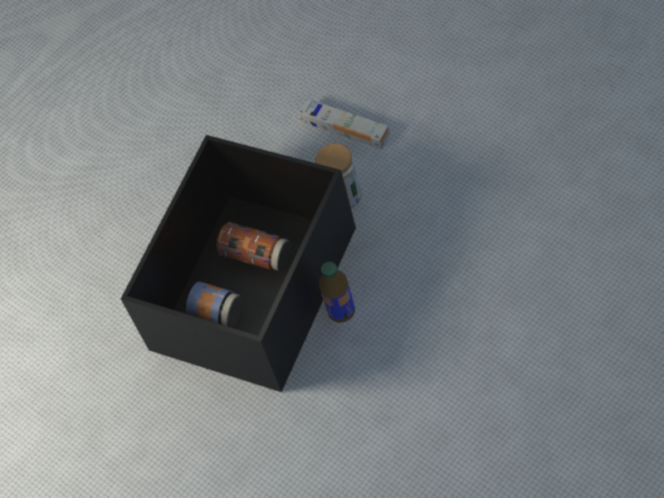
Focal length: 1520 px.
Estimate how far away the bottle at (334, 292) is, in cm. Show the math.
Actual size ~ 5.5 cm
Endpoints: (322, 296), (349, 288)
Size in pixels = sqrt((349 - 322)**2 + (296 - 288)**2) = 28 px
Distance from the camera = focal length * actual size / size in pixels = 1520 * 5.5 / 28 = 298.6 cm
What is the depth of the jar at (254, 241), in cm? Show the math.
Actual size ~ 7.0 cm
Endpoints: (248, 262), (258, 229)
Size in pixels = sqrt((258 - 248)**2 + (262 - 229)**2) = 34 px
Distance from the camera = focal length * actual size / size in pixels = 1520 * 7.0 / 34 = 312.9 cm
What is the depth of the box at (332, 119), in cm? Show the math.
Actual size ~ 20.3 cm
Endpoints: (302, 109), (387, 138)
Size in pixels = sqrt((387 - 302)**2 + (138 - 109)**2) = 90 px
Distance from the camera = focal length * actual size / size in pixels = 1520 * 20.3 / 90 = 342.8 cm
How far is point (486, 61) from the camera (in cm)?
335.3
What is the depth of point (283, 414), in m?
2.98
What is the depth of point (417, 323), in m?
3.04
